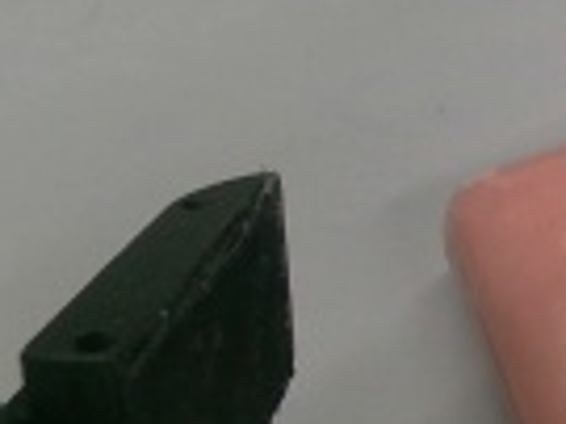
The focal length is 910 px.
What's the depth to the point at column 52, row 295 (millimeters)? 178 millimeters
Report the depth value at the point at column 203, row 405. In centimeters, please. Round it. 8 centimeters
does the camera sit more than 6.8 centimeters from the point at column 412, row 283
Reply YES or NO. YES
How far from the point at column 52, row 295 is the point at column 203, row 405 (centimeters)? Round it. 10 centimeters
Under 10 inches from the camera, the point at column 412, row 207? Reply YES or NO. YES
